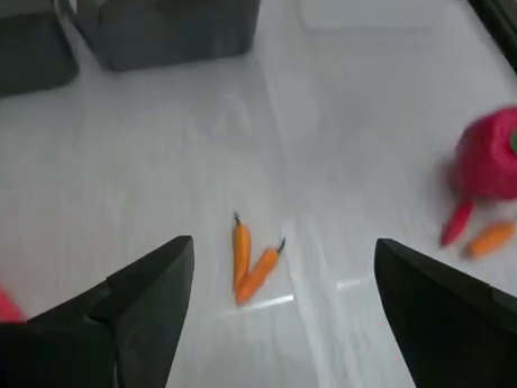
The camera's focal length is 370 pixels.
| the stemmed pepper at (510, 152) along-axis distance ahead of gripper | 19 centimeters |
| fingertip line-up move for the chilies at (259, 276) | 1 centimeter to the left, 12 centimeters down |
| the stemmed pepper at (510, 152) lateral displacement from the gripper axis | 20 centimeters to the right |
| the chilies at (259, 276) forward distance from tips along the gripper's axis | 16 centimeters |
